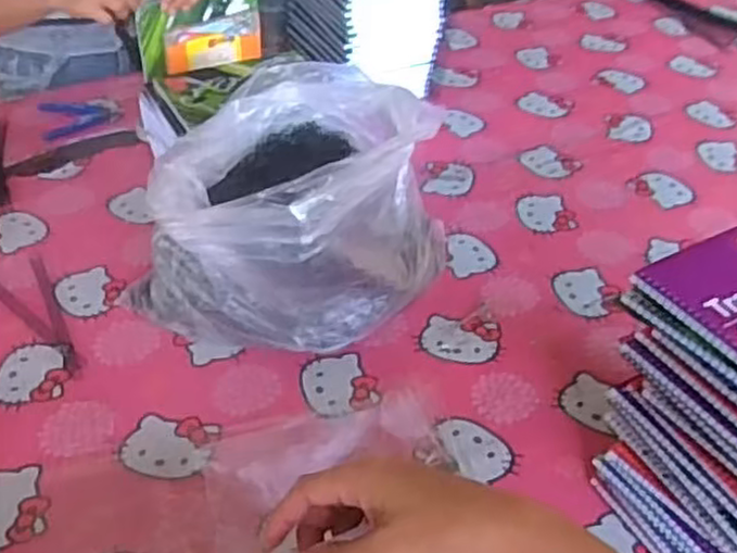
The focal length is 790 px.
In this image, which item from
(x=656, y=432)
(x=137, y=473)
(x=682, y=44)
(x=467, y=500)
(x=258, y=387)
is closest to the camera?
(x=467, y=500)

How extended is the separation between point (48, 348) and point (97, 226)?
21.0 centimetres

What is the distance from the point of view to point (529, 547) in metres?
0.37

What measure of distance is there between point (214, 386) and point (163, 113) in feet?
1.32

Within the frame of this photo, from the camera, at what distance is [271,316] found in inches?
29.63

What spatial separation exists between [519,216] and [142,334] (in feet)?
1.63

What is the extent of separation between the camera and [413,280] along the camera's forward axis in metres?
0.80

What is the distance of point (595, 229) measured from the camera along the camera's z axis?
101.9cm

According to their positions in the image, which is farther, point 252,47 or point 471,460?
point 252,47

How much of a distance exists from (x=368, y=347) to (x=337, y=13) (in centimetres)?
54.9

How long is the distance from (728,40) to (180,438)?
1281 mm

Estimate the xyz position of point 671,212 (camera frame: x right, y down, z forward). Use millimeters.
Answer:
(405, -86, 1066)

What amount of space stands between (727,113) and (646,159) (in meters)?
0.22

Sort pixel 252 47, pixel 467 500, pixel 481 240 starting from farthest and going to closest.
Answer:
pixel 252 47 → pixel 481 240 → pixel 467 500

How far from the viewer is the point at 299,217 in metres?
0.66

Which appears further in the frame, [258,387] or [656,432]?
[258,387]

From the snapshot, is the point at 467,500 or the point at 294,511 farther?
the point at 294,511

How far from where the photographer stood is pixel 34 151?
3.614ft

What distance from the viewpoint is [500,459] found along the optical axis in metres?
0.73

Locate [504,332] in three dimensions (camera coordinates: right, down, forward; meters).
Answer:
(0.148, 0.061, 0.863)

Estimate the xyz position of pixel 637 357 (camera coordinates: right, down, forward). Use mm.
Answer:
(208, 63, 614)

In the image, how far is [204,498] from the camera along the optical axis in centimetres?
69.6

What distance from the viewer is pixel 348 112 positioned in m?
0.88
